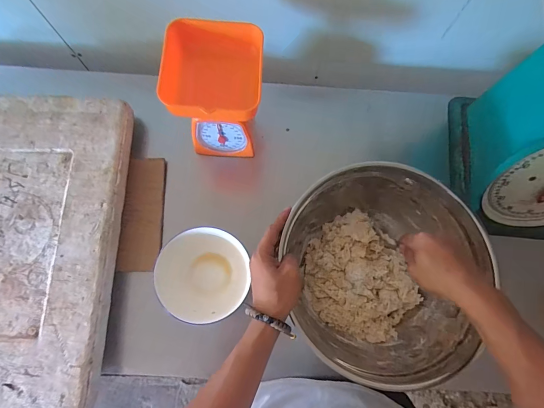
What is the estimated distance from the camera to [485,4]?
1.845ft

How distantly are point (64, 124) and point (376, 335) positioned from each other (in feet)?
2.212

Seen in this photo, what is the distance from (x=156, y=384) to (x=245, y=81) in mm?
1229

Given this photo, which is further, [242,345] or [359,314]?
[359,314]

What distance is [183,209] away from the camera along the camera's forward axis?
636 millimetres

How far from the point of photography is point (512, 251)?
664mm

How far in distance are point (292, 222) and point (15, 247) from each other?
47.9cm

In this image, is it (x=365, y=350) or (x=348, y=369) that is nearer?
(x=348, y=369)

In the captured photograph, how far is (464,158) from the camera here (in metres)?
0.636

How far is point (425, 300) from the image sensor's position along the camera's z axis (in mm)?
532

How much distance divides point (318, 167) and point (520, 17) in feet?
1.483

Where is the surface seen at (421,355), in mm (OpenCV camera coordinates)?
(233, 235, 470)

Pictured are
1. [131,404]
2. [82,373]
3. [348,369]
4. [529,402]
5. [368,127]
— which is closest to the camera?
[529,402]

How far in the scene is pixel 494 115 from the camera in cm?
55.8

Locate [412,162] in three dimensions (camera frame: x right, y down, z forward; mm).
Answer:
(305, -90, 658)

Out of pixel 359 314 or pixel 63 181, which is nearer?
pixel 359 314

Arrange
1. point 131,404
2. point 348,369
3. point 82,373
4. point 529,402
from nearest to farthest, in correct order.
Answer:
point 529,402, point 348,369, point 82,373, point 131,404

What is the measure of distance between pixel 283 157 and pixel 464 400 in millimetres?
1273

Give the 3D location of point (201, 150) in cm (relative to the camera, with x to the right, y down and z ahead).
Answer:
(-14.4, -10.9, 61.4)

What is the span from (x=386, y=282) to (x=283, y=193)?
0.975 feet

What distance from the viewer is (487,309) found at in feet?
1.113

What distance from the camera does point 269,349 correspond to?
37.8 centimetres

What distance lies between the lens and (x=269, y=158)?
68.1 cm
